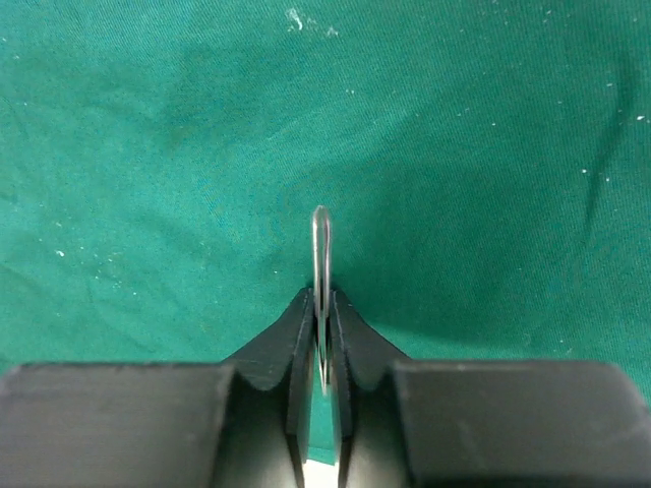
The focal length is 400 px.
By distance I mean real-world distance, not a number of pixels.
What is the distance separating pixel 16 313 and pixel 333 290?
0.538 ft

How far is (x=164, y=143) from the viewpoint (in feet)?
0.42

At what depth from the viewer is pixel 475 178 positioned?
0.11 meters

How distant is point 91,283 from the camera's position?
173mm

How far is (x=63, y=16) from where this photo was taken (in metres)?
0.11

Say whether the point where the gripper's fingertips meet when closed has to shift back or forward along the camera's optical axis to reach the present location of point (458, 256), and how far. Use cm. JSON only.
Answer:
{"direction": "back", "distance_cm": 2.4}

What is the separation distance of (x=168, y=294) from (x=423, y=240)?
10.6cm

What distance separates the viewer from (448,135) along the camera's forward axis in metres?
0.11

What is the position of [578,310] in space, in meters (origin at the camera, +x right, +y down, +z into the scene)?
(0.081, 0.022, 0.126)

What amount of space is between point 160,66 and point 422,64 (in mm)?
74

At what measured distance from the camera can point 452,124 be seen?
0.347 ft

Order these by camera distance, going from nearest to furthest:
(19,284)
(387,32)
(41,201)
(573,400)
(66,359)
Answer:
(573,400)
(387,32)
(41,201)
(19,284)
(66,359)

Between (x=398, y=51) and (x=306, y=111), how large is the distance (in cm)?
2.9

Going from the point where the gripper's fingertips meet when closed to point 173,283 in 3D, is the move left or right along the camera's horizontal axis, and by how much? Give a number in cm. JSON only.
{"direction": "left", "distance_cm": 5.8}

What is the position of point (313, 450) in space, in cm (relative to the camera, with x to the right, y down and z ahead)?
(-0.5, 10.1, 19.3)

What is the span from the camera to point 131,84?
120mm

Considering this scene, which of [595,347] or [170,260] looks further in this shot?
[170,260]

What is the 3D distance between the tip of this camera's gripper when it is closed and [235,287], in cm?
3.1

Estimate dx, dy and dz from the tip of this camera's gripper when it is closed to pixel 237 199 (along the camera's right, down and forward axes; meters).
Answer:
(-0.026, -0.033, -0.016)

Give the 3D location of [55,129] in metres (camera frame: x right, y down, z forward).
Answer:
(-0.091, -0.039, 0.135)

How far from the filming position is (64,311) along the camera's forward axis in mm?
186

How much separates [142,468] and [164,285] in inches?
5.66

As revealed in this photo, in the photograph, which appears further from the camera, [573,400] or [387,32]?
[387,32]

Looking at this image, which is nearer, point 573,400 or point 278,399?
point 573,400

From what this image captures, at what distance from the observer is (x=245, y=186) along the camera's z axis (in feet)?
0.43

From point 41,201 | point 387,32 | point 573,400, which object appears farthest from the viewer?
point 41,201

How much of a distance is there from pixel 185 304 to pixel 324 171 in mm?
87
